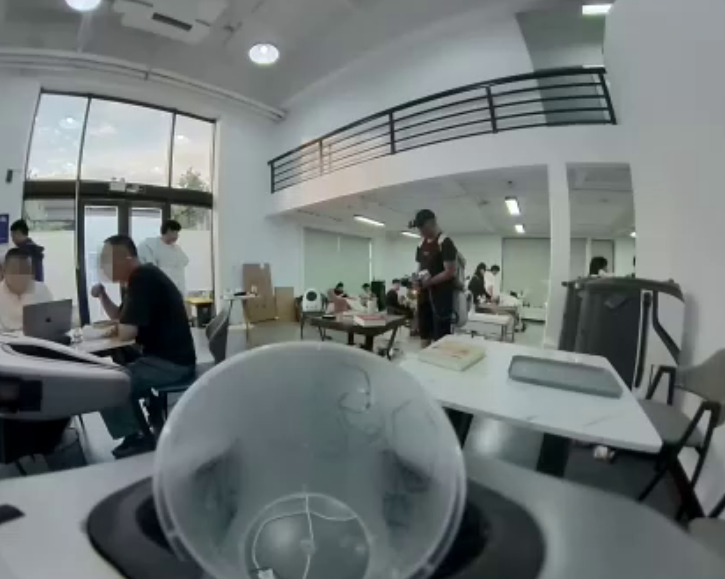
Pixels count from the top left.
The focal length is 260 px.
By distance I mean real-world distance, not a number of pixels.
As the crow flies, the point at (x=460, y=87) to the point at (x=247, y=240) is 4.8 meters.
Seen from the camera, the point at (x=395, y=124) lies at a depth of 4.0 meters.
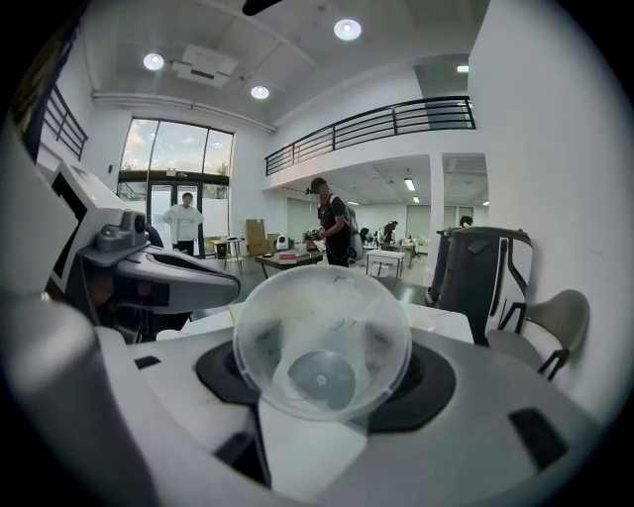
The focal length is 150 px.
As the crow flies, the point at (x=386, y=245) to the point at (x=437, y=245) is 2.4 meters.
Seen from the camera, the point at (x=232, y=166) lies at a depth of 4.3 meters.
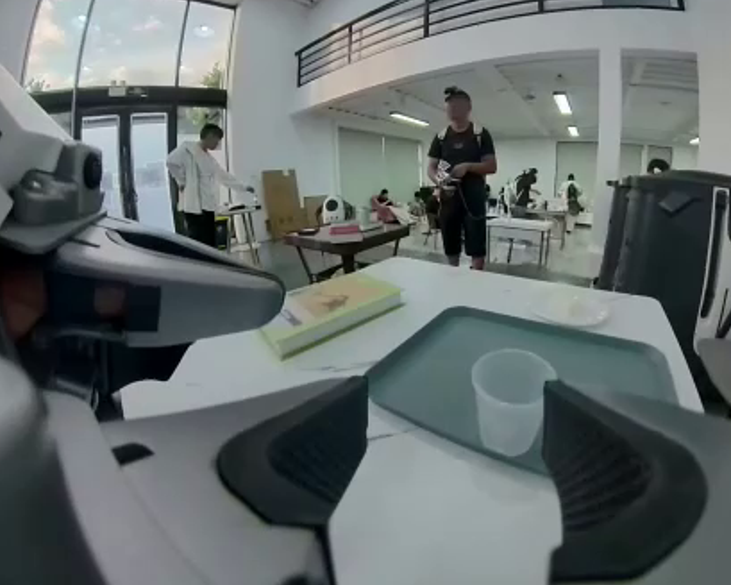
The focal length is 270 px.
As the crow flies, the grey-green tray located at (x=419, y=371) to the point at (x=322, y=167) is 6.1 meters.
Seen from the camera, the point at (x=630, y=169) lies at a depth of 3.7 meters.
